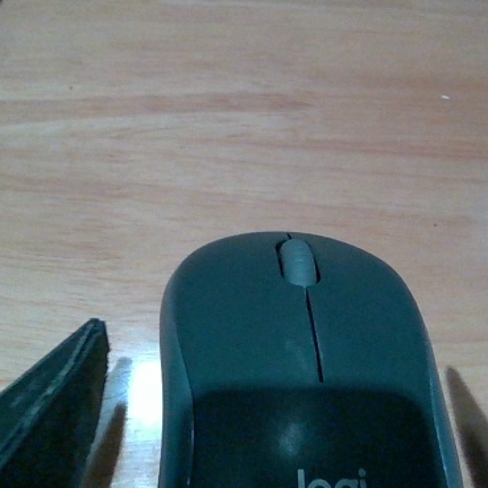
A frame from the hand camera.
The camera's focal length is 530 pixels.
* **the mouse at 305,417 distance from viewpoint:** 3.5 inches
